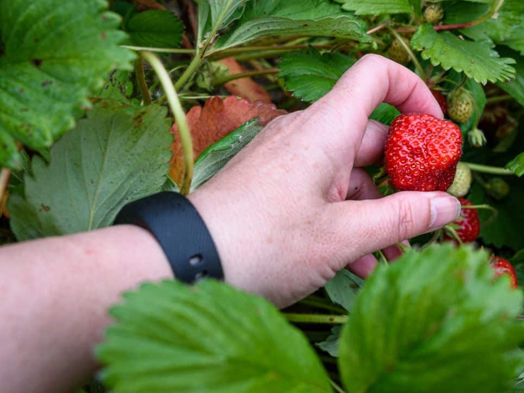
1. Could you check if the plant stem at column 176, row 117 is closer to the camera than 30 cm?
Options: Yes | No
No
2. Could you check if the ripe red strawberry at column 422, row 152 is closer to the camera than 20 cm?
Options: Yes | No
No
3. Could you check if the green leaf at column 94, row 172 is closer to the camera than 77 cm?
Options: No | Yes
Yes
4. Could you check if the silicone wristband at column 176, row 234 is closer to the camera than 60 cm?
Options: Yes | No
Yes
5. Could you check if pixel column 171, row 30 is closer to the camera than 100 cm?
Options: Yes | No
Yes
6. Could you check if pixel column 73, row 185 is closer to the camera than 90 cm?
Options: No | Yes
Yes
